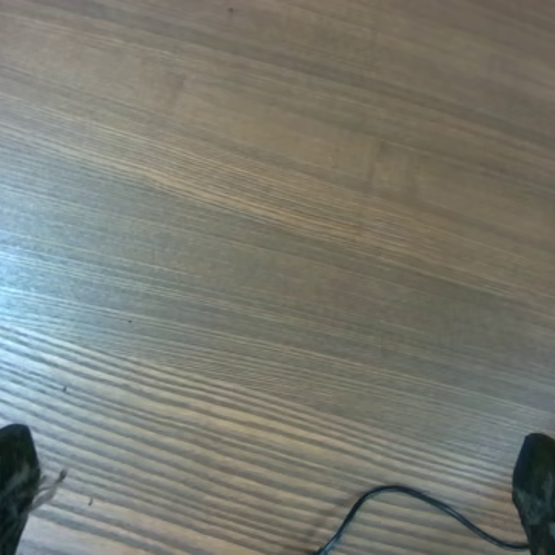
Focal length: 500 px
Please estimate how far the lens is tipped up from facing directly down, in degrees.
about 20°

